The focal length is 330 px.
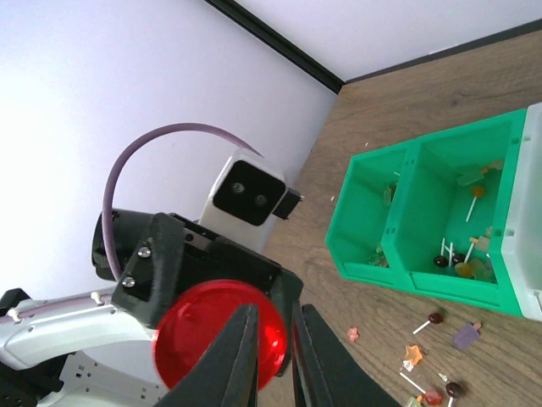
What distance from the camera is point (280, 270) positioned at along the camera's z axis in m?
0.244

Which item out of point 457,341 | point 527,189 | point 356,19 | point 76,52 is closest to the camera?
point 527,189

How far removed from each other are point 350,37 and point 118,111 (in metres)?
0.523

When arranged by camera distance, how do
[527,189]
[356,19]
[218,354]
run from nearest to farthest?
[218,354] < [527,189] < [356,19]

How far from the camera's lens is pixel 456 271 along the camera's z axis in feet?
1.161

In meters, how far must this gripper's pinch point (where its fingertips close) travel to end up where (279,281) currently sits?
0.140

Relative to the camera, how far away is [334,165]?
708mm

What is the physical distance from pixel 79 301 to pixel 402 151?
42.6cm

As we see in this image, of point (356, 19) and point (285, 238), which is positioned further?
point (285, 238)

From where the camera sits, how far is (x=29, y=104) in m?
0.660

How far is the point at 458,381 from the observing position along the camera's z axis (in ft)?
1.071

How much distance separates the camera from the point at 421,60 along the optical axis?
2.042 feet

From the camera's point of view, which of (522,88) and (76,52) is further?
(76,52)

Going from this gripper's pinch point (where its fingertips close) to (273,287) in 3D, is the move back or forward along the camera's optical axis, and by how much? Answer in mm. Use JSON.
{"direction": "forward", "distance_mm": 143}

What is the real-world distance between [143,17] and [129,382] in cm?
71.2

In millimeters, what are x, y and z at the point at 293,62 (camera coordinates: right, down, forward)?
(62, -361, 843)

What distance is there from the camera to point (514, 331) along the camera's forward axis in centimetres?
30.4

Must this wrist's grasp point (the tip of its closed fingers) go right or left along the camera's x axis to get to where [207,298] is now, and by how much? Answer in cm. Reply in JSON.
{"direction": "left", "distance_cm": 3.2}

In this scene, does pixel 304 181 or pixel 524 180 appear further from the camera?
pixel 304 181

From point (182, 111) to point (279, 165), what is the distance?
11.05 inches

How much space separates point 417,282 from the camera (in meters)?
0.365

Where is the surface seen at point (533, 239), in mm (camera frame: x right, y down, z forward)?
(217, 30, 269)

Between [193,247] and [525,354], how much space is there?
0.304 m

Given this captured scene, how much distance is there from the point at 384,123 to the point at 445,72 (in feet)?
0.418

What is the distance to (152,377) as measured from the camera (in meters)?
0.846

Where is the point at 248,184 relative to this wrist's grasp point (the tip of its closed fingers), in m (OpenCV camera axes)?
(-0.016, -0.048, 0.134)

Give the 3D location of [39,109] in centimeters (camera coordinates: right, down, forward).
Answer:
(-47.0, -19.1, 66.8)
